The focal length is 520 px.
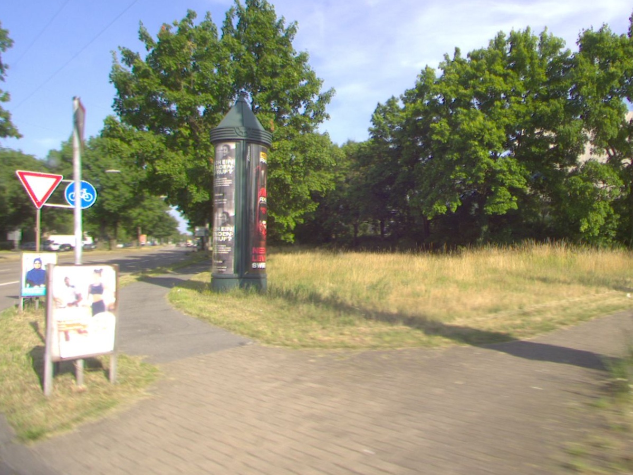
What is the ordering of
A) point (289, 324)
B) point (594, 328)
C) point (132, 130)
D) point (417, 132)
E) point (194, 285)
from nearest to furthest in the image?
1. point (594, 328)
2. point (289, 324)
3. point (194, 285)
4. point (132, 130)
5. point (417, 132)

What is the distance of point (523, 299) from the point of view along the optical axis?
34.2 feet

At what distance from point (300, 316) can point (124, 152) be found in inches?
547

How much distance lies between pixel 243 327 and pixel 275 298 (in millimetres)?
3154

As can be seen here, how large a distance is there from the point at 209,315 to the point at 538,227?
28361 mm

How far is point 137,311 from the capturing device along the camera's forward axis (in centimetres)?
1192

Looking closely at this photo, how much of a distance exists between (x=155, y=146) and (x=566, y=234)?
2235 cm

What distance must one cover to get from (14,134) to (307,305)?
91.2 ft

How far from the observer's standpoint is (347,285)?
512 inches

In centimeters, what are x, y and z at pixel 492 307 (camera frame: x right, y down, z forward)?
(339, 130, 967)

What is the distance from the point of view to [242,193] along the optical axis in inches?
559

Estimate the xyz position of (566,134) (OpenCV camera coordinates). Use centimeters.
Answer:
(1275, -504, 2524)

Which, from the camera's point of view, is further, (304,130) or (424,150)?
(424,150)

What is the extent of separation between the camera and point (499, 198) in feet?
90.9

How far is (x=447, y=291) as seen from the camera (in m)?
11.9

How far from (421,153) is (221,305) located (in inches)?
1027

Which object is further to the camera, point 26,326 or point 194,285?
point 194,285

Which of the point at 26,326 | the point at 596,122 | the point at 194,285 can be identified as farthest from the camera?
the point at 596,122

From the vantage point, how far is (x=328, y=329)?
339 inches

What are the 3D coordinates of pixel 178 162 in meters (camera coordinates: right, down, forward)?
(-5.55, -2.93, 21.73)

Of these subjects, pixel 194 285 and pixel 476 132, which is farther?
pixel 476 132

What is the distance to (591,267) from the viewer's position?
59.3 ft

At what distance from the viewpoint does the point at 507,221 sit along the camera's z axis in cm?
3637
